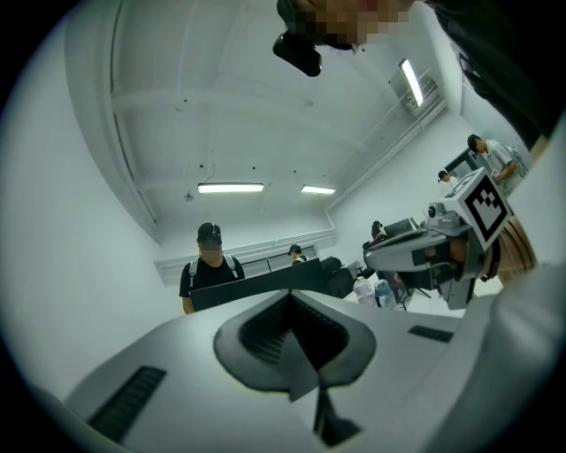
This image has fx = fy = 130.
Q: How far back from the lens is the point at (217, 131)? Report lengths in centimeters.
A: about 180.6 cm
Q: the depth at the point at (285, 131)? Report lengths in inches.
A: about 90.4 in
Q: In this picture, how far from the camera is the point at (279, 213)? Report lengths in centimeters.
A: about 403.5 cm
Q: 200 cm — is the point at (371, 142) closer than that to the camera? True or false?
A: false
